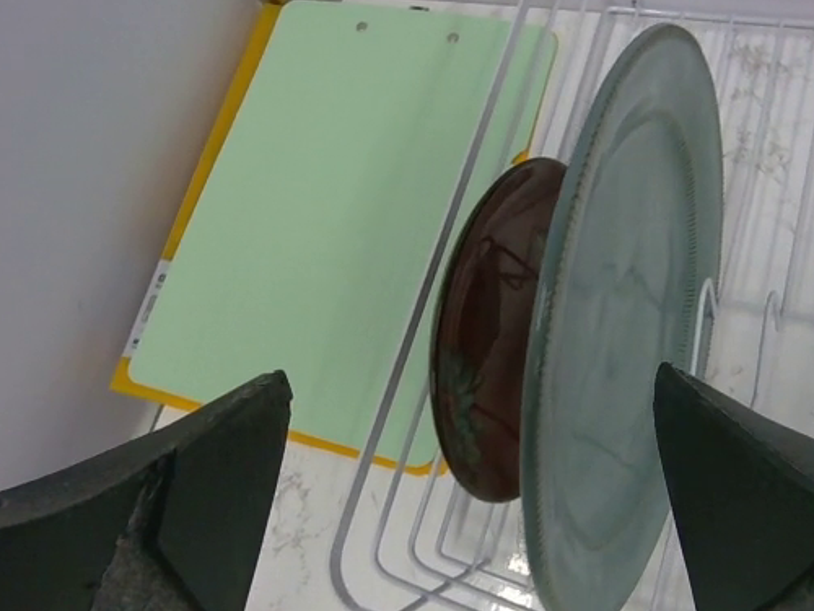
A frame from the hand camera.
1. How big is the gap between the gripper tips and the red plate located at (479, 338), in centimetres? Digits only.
9.8
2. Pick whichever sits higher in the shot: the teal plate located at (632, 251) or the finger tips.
the teal plate located at (632, 251)
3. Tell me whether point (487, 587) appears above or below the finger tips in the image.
below
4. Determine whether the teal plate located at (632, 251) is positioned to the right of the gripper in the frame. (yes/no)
yes
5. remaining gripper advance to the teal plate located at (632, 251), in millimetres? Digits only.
90
